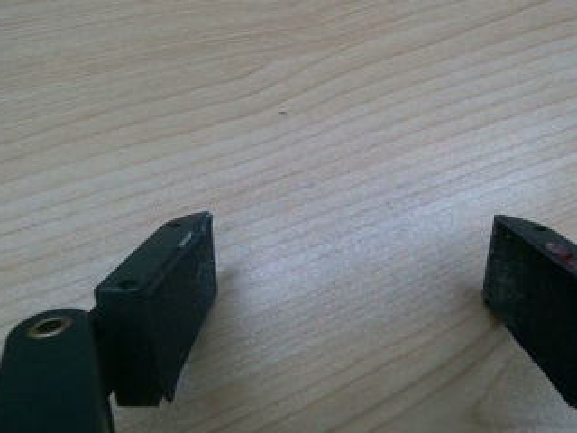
### depth from camera for point <36, 60>
Point <36, 60> has a depth from the camera of 0.155 meters.

### What's the camera depth reading for point <323, 181>?
The range from the camera to point <323, 181> is 0.124 meters.

### Say the depth of point <365, 82>.
In camera coordinates, point <365, 82> has a depth of 0.143 meters.

### From the camera's viewpoint, is point <190, 302> closer in than point <522, 179>? (yes/no)
Yes.

### Determine whether point <352, 36> is located at a distance greater than 0.1 meters from the camera. (yes/no)
Yes.

### Looking at this photo, what's the depth of point <145, 125>?
The camera is separated from point <145, 125> by 0.138 meters.

### What's the length of the vector from point <36, 60> to point <190, 302>?
A string stretched from point <36, 60> to point <190, 302> would measure 0.133 meters.

